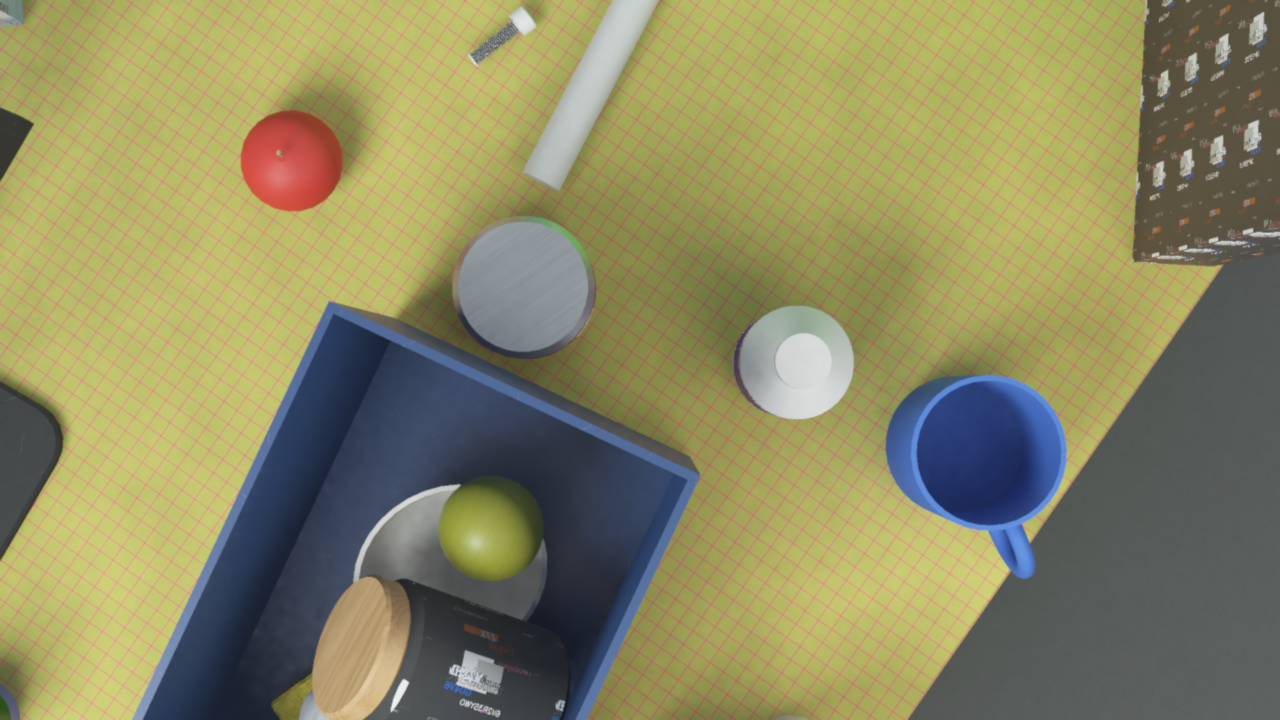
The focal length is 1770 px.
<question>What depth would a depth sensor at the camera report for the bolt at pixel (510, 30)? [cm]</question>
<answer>~107.2 cm</answer>
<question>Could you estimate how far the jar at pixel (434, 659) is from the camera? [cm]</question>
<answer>~91.9 cm</answer>
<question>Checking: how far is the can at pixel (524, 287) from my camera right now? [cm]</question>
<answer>~104.6 cm</answer>
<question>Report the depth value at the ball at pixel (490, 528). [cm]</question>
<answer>~95.4 cm</answer>
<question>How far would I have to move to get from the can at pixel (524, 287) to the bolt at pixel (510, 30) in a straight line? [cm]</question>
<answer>~16.0 cm</answer>
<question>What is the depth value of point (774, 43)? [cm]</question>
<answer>~108.2 cm</answer>
